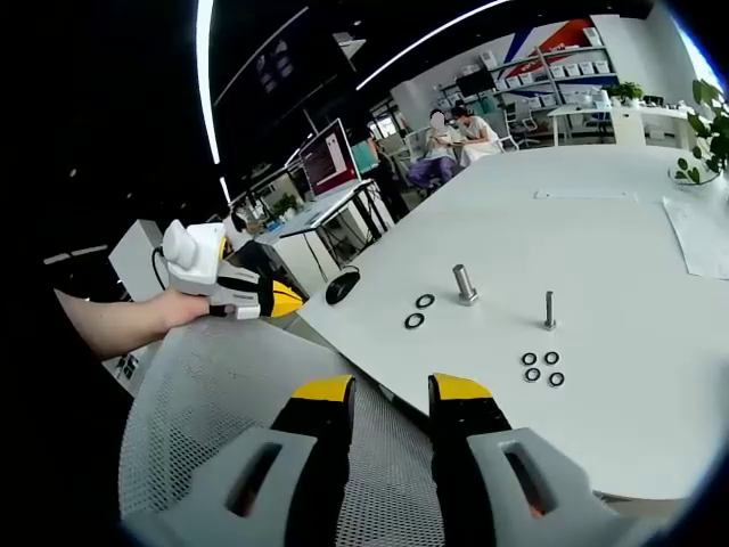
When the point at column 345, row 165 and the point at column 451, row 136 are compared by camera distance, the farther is the point at column 451, row 136.
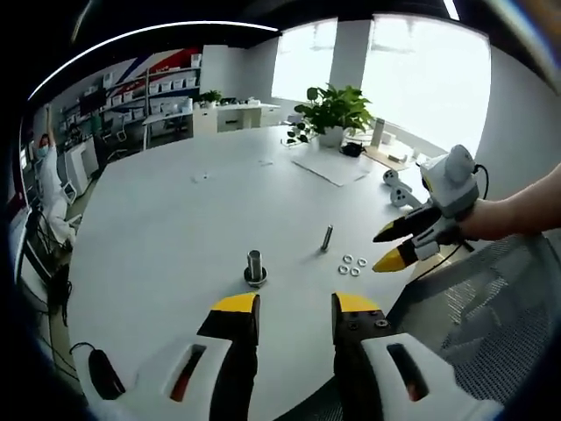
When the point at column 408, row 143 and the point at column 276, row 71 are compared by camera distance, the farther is the point at column 276, row 71.
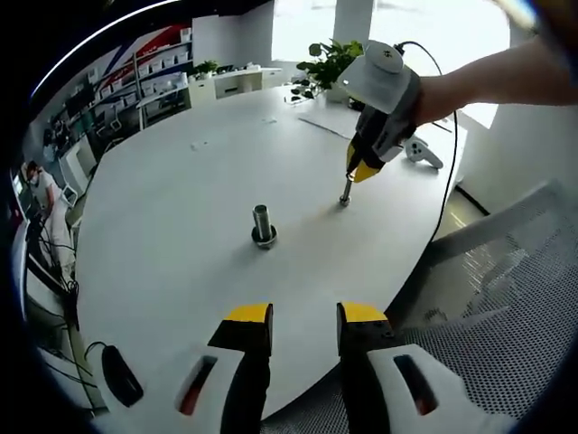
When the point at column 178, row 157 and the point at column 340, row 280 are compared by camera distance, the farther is the point at column 178, row 157.
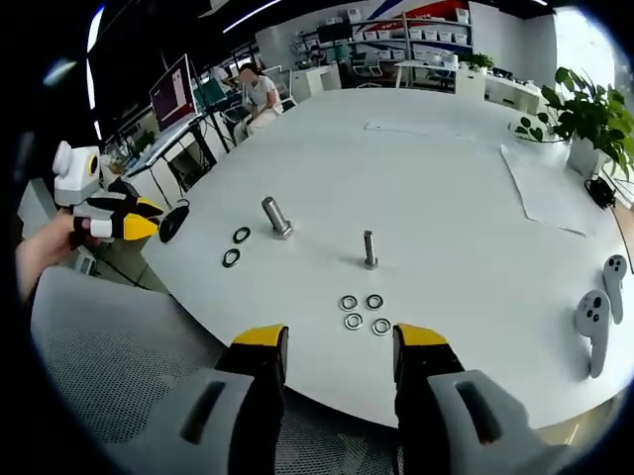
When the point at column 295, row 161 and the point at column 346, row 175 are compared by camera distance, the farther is the point at column 295, row 161.
